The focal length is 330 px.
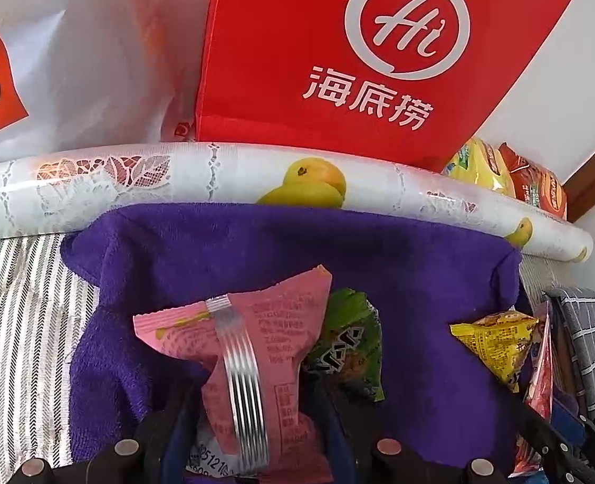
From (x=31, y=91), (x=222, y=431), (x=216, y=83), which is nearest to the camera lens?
(x=222, y=431)

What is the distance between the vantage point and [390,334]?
8.17 inches

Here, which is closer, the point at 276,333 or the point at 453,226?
the point at 276,333

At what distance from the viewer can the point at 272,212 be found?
7.58 inches

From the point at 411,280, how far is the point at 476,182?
16.5 cm

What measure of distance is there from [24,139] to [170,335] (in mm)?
149

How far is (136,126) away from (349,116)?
0.147 meters

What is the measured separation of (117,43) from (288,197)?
0.453 feet

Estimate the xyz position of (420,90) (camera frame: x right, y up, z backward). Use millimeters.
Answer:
(89, 111, -204)

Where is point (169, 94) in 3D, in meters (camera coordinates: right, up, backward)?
(-0.087, 0.111, -0.206)

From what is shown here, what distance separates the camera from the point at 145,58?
0.536ft

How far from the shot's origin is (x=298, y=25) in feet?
0.521

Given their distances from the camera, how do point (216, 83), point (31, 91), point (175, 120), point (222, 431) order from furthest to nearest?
point (175, 120), point (216, 83), point (31, 91), point (222, 431)

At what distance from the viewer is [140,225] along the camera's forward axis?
15.9cm

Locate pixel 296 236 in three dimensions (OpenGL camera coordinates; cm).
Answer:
(0.0, 0.4, -20.4)

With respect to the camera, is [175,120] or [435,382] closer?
[435,382]

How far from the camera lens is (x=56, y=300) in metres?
0.154

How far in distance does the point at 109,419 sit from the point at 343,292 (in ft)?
0.372

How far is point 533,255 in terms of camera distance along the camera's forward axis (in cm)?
37.0

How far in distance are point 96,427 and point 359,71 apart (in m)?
0.241

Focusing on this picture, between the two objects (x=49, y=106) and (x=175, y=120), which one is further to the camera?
(x=175, y=120)

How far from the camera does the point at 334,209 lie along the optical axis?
0.679 feet

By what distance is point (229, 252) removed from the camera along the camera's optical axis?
0.622ft
